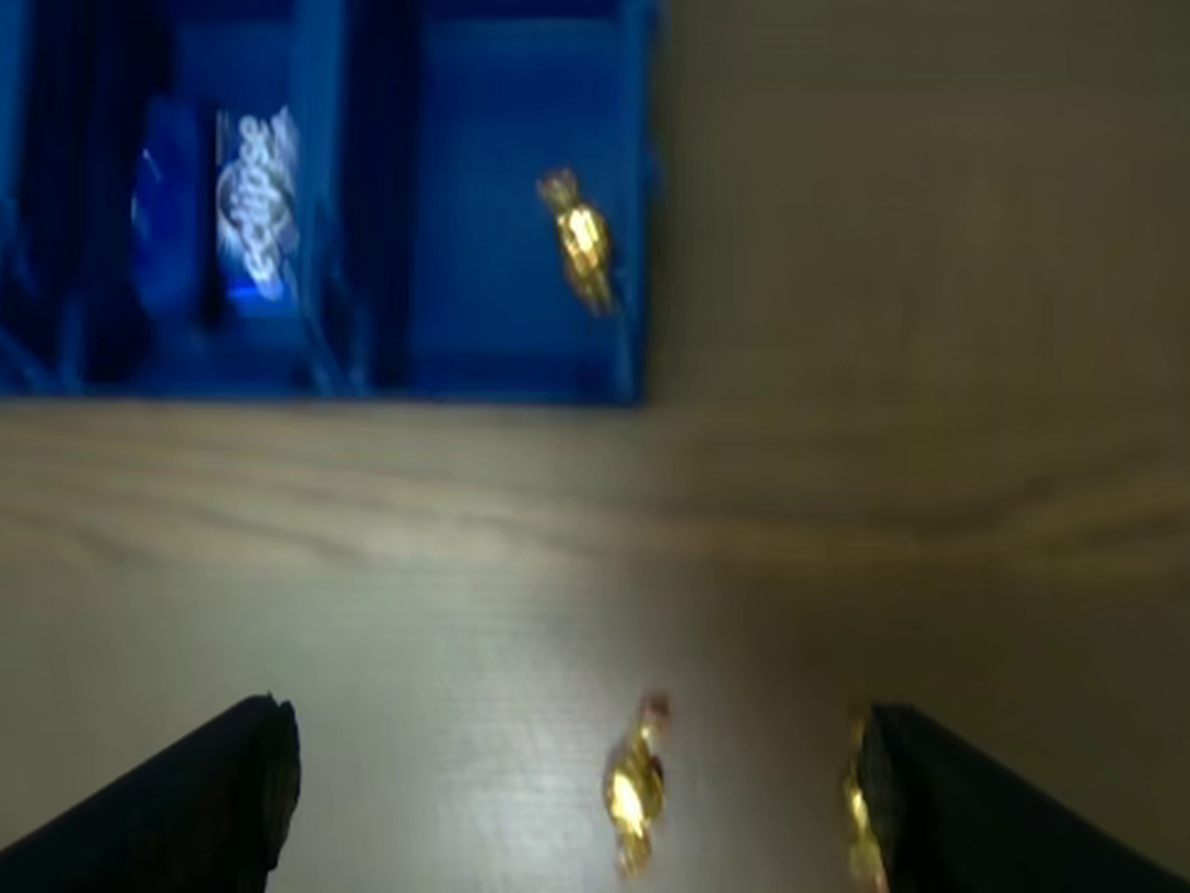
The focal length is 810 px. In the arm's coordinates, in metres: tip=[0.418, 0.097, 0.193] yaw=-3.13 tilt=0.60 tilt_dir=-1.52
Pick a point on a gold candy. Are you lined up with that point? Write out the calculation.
Gold candy: pixel (578, 222)
Going straight down, the gripper lands at: (608, 594)
Gap right in the picture ≈ -0.013 m
Gap up in the picture ≈ 0.138 m
Picture right, in the arm's axes = (cos(yaw), sin(yaw)) = (cos(-3.13), sin(-3.13)) = (-1.000, -0.012)
Picture up, in the arm's axes = (-sin(yaw), cos(yaw)) = (0.012, -1.000)
Move = gap right × picture right + gap up × picture up = -0.013 × (-1.000, -0.012) + 0.138 × (0.012, -1.000) = (0.015, -0.138) m
New position = tip + move = (0.418, 0.097) + (0.015, -0.138) = (0.433, -0.041) m
Distance to move = √(0.015² + (-0.138)²) = 0.139 m
Lined up (within 0.02 m)? 0.139 ≥ 0.02, so no
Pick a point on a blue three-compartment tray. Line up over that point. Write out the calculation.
Blue three-compartment tray: pixel (452, 97)
Going straight down, the gripper lands at: (608, 594)
Gap right in the picture ≈ -0.066 m
Gap up in the picture ≈ 0.194 m
Picture right, in the arm's axes = (cos(yaw), sin(yaw)) = (cos(-3.13), sin(-3.13)) = (-1.000, -0.012)
Picture up, in the arm's axes = (-sin(yaw), cos(yaw)) = (0.012, -1.000)
Move = gap right × picture right + gap up × picture up = -0.066 × (-1.000, -0.012) + 0.194 × (0.012, -1.000) = (0.068, -0.193) m
New position = tip + move = (0.418, 0.097) + (0.068, -0.193) = (0.486, -0.096) m
Distance to move = √(0.068² + (-0.193)²) = 0.205 m
Lined up before moving (within 0.02 m)? 0.205 ≥ 0.02, so no
